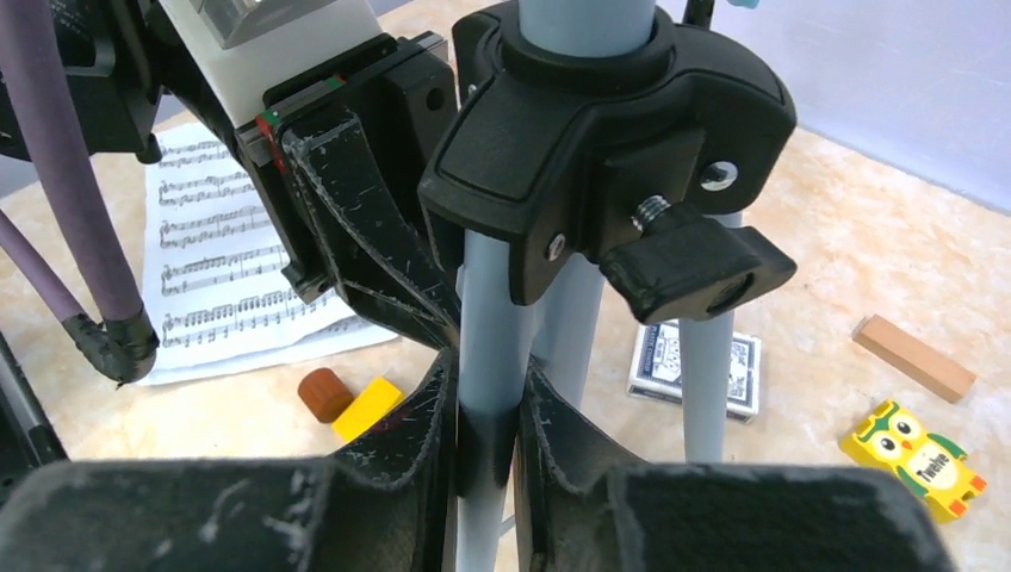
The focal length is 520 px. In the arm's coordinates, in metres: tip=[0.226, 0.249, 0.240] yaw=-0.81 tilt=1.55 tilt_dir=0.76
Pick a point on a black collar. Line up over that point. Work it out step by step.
Black collar: pixel (560, 131)
Going straight down, the gripper lands at: (492, 360)
Error right in the image ≈ 0.014 m
Error up in the image ≈ -0.001 m
Image right, in the arm's axes = (cos(yaw), sin(yaw)) = (cos(-0.81), sin(-0.81)) = (0.689, -0.724)
Image up, in the arm's axes = (-sin(yaw), cos(yaw)) = (0.724, 0.689)
Move = error right × image right + error up × image up = 0.014 × (0.689, -0.724) + (-0.001) × (0.724, 0.689) = (0.009, -0.011) m
New position = tip + move = (0.226, 0.249) + (0.009, -0.011) = (0.235, 0.238) m
Distance to move = √(0.009² + (-0.011)²) = 0.014 m
Lined up to begin with (within 0.02 m)? 0.014 < 0.02, so yes
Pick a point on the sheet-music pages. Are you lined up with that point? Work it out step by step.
Sheet-music pages: pixel (221, 273)
Going straight down, the gripper lands at: (492, 360)
Error right in the image ≈ -0.248 m
Error up in the image ≈ 0.217 m
Image right, in the arm's axes = (cos(yaw), sin(yaw)) = (cos(-0.81), sin(-0.81)) = (0.689, -0.724)
Image up, in the arm's axes = (-sin(yaw), cos(yaw)) = (0.724, 0.689)
Move = error right × image right + error up × image up = -0.248 × (0.689, -0.724) + 0.217 × (0.724, 0.689) = (-0.014, 0.329) m
New position = tip + move = (0.226, 0.249) + (-0.014, 0.329) = (0.212, 0.578) m
Distance to move = √((-0.014)² + 0.329²) = 0.329 m
Lined up (within 0.02 m)? 0.329 ≥ 0.02, so no
